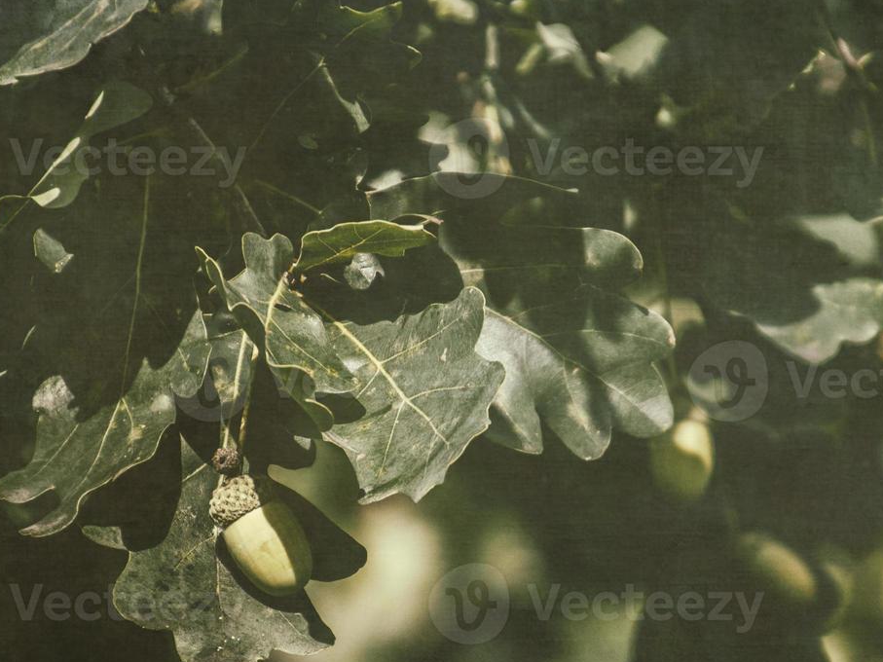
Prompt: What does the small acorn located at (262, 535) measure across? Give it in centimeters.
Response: 1.5cm

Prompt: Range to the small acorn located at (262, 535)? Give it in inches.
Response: 12.2in

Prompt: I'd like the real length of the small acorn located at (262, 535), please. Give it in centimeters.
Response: 2.8cm

